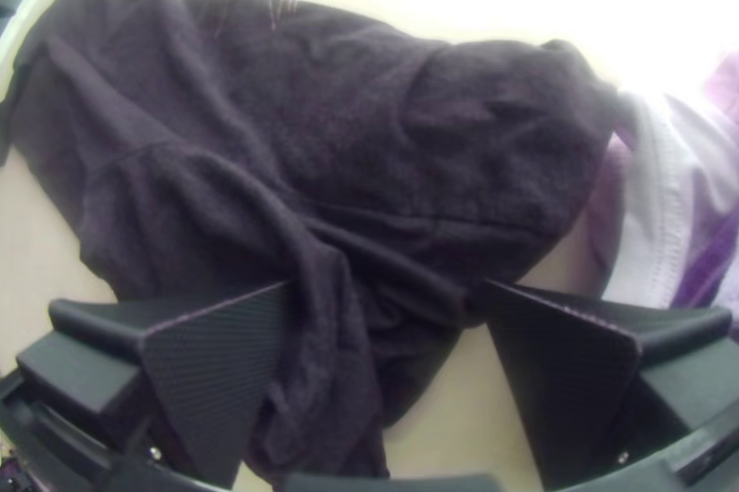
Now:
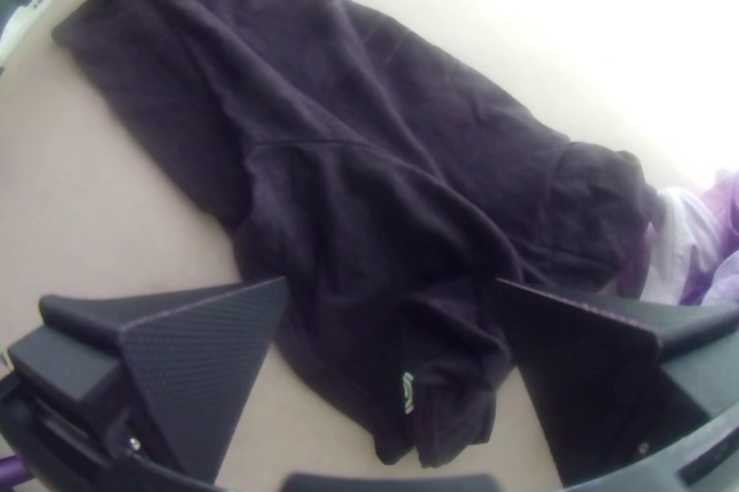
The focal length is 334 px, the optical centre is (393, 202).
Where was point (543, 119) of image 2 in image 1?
[425, 32]
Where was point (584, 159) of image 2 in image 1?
[468, 65]
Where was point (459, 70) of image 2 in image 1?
[288, 10]
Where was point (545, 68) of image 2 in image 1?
out of view
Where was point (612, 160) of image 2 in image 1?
[523, 55]
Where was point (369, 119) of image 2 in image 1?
[192, 107]
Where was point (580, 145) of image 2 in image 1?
[460, 47]
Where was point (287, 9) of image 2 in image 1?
[134, 21]
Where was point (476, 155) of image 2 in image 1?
[304, 108]
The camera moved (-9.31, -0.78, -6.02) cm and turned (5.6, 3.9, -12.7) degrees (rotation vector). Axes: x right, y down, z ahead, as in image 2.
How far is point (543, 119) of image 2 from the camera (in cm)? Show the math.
Same point in image 1: (425, 32)
Lens distortion: too large to triangulate
Estimated depth: about 23.8 cm
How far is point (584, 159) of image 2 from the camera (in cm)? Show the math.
Same point in image 1: (468, 65)
Lens distortion: too large to triangulate
Estimated depth: about 19.1 cm
